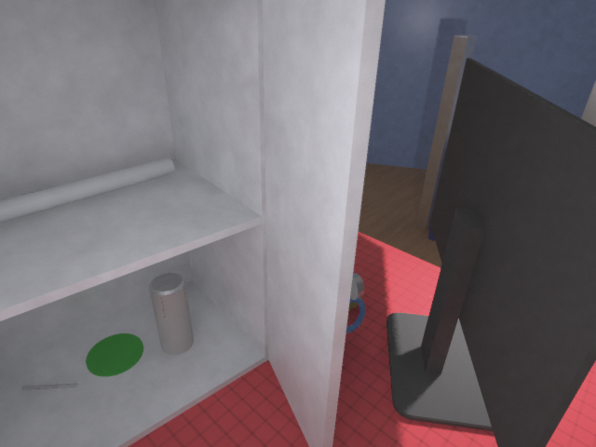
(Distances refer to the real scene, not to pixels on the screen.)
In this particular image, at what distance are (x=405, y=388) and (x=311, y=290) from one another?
30.3 cm

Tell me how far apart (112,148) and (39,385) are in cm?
37.3

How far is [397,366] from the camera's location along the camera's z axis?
0.641 metres

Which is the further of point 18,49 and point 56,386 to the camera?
point 56,386

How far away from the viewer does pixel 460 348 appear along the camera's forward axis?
2.221ft

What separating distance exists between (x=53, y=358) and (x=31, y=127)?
1.196 ft

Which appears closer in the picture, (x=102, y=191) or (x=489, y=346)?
(x=489, y=346)

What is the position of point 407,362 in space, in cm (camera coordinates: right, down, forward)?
(18.0, 22.9, 64.8)

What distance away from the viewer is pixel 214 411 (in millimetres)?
575

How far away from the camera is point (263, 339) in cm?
63.5

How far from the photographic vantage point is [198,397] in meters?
0.582

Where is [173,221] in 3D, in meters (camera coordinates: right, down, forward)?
(-0.158, -0.003, 0.500)

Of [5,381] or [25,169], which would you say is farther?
[5,381]

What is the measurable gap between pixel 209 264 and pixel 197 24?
0.394 meters

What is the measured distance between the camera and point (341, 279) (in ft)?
1.153

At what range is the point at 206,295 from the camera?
0.777 metres

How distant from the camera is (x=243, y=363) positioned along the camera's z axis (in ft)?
2.088
